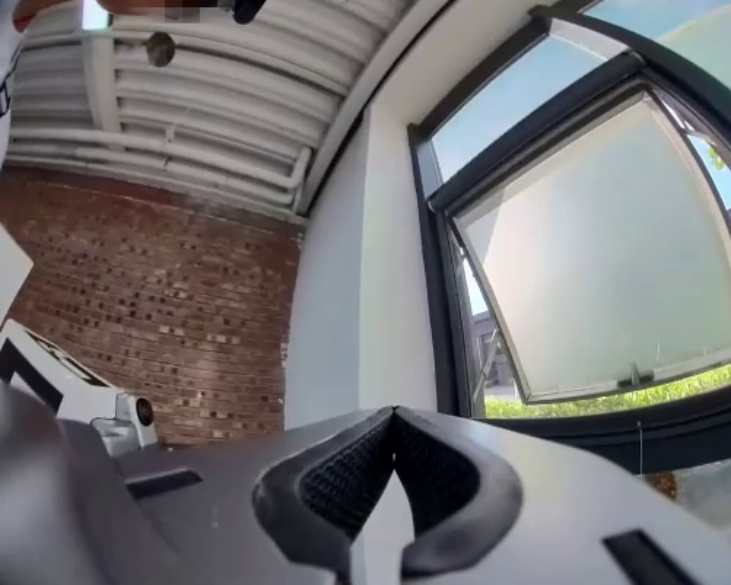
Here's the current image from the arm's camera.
**Question:** Which is farther from the spot the photo was taken from, the spot at (431, 140) or the spot at (226, 299)?
**Answer:** spot at (226, 299)

**Question:** In terms of distance to the camera, which is greater: the spot at (276, 398) or the spot at (320, 415)?
**Answer:** spot at (276, 398)

**Question:** From where this photo was taken, how far away is the spot at (336, 466)? Measure in millimeters. Roughly is fine.
**Answer:** 66

